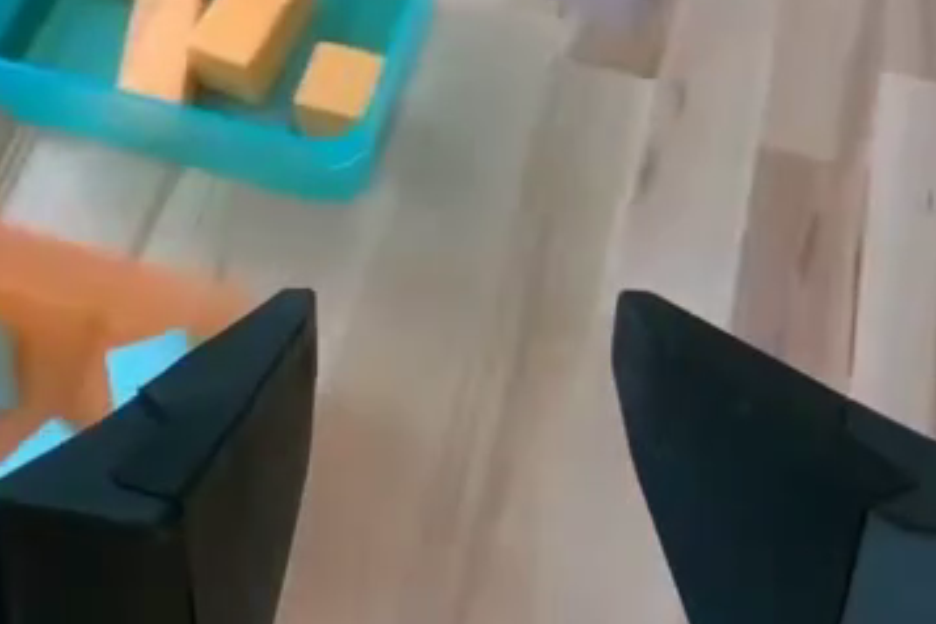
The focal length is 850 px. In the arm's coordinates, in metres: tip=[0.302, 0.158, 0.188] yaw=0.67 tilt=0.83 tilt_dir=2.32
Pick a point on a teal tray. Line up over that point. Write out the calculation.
Teal tray: pixel (3, 69)
Where the gripper would land: (483, 516)
Gap right in the picture ≈ -0.167 m
Gap up in the picture ≈ 0.146 m
Picture right, in the arm's axes = (cos(yaw), sin(yaw)) = (cos(0.67), sin(0.67)) = (0.784, 0.621)
Picture up, in the arm's axes = (-sin(yaw), cos(yaw)) = (-0.621, 0.784)
Move = gap right × picture right + gap up × picture up = -0.167 × (0.784, 0.621) + 0.146 × (-0.621, 0.784) = (-0.222, 0.011) m
Target = tip + move = (0.302, 0.158) + (-0.222, 0.011) = (0.080, 0.169) m
Length of the move = √((-0.222)² + 0.011²) = 0.222 m
Lined up already (within 0.02 m)? 0.222 ≥ 0.02, so no
